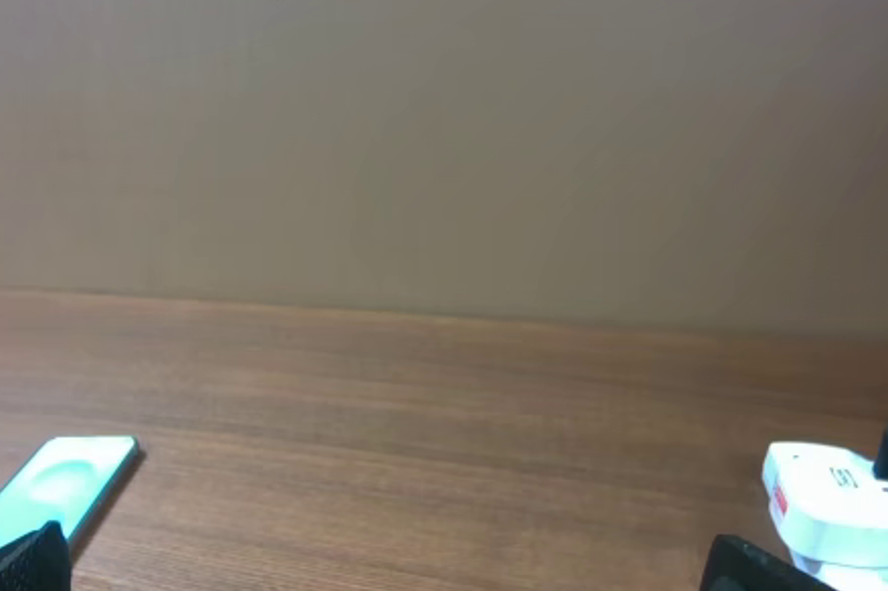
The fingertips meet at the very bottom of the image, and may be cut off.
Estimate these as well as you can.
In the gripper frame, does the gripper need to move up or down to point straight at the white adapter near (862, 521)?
down
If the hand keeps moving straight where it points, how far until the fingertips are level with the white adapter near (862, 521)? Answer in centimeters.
15.7 cm
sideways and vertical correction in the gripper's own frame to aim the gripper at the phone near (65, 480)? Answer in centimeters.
20.5 cm to the left, 19.1 cm down
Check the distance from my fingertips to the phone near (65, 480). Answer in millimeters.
382 mm
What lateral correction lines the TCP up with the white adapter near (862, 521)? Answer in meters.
0.212 m to the right
